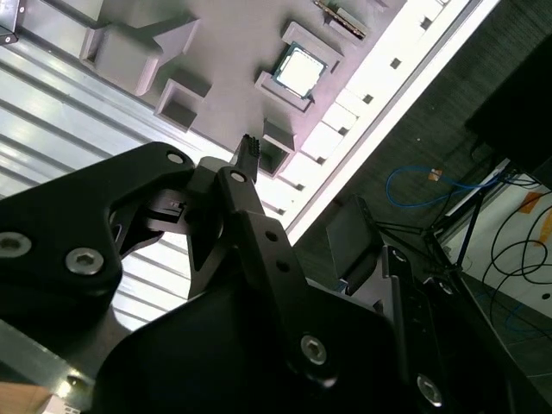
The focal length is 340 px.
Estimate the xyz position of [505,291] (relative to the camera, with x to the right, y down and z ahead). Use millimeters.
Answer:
(1042, 396, 1525)

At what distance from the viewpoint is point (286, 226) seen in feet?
1.397

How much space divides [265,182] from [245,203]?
0.946 ft

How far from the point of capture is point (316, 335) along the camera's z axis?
0.227 ft

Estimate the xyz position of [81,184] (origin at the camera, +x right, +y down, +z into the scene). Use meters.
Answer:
(-0.047, -0.005, 0.082)

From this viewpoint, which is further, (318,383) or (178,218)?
(178,218)

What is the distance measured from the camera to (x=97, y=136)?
362mm

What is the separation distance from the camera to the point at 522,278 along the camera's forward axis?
1.475m

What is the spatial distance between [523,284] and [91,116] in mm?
1789

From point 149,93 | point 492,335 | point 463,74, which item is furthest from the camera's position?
point 463,74

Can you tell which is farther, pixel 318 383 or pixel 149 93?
pixel 149 93

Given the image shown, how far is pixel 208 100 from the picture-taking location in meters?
0.334

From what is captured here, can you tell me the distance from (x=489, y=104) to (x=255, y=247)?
138.9 cm

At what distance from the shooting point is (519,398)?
0.269 ft

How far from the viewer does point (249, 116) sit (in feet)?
1.123

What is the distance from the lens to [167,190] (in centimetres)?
10.2

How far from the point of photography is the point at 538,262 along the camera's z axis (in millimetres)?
1426

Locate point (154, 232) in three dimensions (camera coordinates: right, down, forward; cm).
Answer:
(-3.8, 0.9, 10.7)

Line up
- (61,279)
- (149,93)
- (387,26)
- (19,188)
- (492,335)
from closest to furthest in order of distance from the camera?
(61,279)
(492,335)
(387,26)
(149,93)
(19,188)

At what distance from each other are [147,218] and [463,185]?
58.73 inches

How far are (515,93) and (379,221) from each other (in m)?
0.665

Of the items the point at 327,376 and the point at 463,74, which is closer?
the point at 327,376

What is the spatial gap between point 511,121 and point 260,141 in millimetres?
1084
